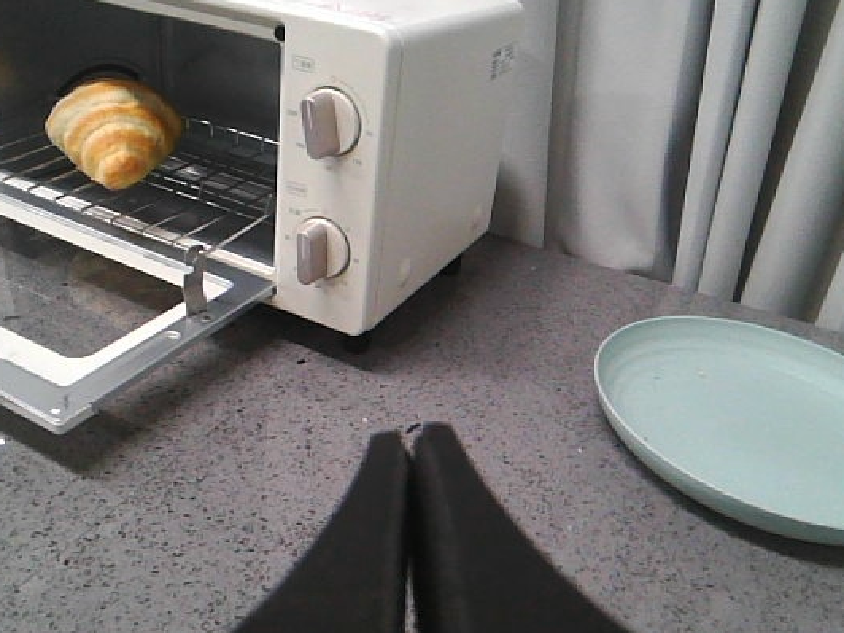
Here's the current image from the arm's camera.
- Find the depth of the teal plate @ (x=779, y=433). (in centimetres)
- 46.5 cm.
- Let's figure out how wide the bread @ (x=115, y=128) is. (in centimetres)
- 7.8 cm.
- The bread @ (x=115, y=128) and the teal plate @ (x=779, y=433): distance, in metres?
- 0.446 m.
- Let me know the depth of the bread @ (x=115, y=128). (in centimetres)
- 49.1 cm.
